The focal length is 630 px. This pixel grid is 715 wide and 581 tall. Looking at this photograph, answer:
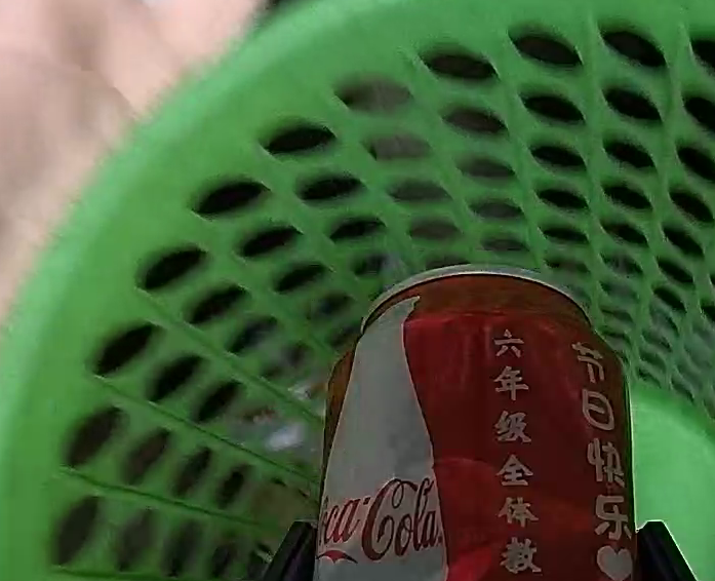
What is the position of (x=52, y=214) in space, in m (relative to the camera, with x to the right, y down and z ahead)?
(-0.079, -0.021, 0.149)

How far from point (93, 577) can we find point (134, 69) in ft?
0.42

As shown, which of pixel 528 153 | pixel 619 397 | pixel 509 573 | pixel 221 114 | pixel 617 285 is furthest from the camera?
pixel 617 285

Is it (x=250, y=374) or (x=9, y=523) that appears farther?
(x=250, y=374)

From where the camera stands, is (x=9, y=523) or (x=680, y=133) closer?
(x=9, y=523)

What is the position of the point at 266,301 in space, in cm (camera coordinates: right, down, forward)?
(-2.5, 0.3, 17.3)

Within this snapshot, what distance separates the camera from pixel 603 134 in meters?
0.16

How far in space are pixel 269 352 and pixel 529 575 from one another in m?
0.11

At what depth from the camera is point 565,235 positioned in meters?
0.20

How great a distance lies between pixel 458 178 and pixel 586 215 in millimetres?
47

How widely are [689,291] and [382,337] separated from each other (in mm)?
149

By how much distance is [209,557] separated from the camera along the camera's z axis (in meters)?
0.17

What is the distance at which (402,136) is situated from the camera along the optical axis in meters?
0.16

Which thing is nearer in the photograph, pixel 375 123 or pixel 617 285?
pixel 375 123

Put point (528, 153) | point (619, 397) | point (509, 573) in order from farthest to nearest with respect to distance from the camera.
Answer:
1. point (528, 153)
2. point (619, 397)
3. point (509, 573)

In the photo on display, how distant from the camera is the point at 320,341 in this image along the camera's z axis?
194 mm

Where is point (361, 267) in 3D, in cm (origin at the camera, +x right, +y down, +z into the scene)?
(0.1, -0.7, 19.0)

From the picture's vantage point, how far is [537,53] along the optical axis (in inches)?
5.83

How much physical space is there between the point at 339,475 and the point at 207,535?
0.08 metres

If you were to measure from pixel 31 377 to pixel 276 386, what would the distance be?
0.08 m

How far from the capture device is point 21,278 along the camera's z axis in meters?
0.14

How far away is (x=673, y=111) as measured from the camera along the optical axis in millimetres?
148

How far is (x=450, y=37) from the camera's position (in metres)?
0.14
